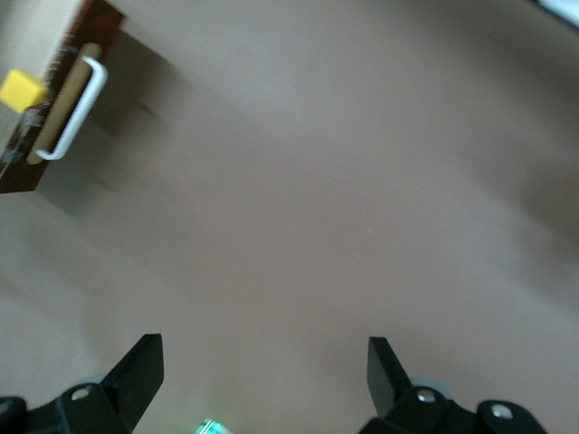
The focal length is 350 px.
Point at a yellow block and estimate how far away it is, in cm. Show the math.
Position in the image: (23, 90)
Edge pixels: (13, 110), (31, 75)
Apparent size = √((31 − 13)² + (110 − 75)²) = 39 px
Physical size ≈ 5.5 cm
Distance = focal length × physical size / apparent size = 350 × 5.5 / 39 = 49.4 cm
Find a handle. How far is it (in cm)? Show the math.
Position in the image: (99, 76)
Edge pixels: (49, 159), (98, 62)
Apparent size = √((98 − 49)² + (159 − 62)²) = 109 px
Physical size ≈ 16.5 cm
Distance = focal length × physical size / apparent size = 350 × 16.5 / 109 = 53.0 cm
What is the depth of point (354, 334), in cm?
64.1
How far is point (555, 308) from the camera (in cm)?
58.5
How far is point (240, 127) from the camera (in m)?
0.627
